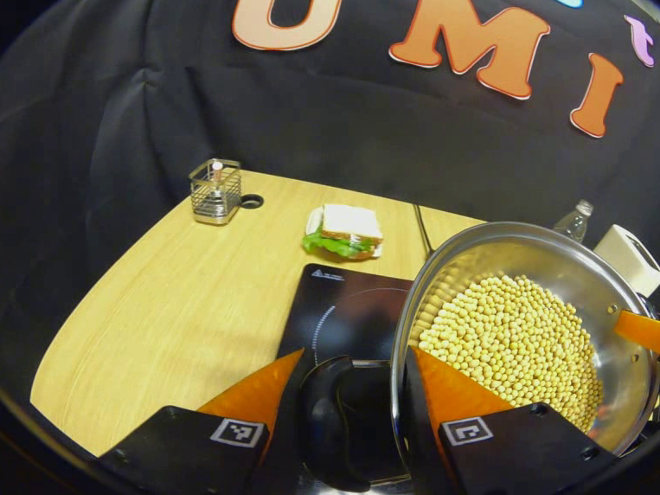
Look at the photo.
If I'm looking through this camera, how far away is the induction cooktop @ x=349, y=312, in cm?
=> roughly 32.7cm
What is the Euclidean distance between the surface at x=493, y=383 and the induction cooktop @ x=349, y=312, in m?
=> roughly 0.203m
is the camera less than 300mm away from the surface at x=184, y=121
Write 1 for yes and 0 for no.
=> 0
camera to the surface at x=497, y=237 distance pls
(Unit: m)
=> roughly 0.189m
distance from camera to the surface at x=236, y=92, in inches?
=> roughly 24.0in
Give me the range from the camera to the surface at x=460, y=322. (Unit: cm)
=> roughly 18.4cm
